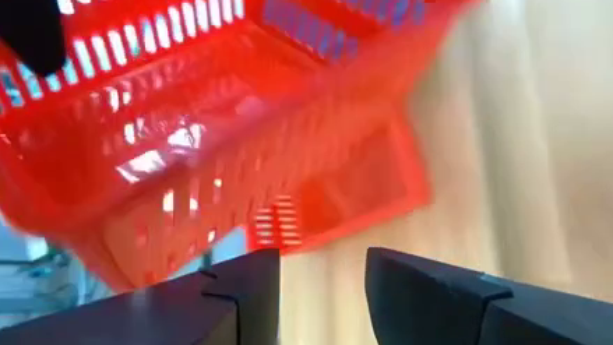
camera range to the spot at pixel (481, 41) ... 398 mm
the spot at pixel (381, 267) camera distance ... 96 mm
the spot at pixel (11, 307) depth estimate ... 2441 mm
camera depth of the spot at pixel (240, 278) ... 79 mm
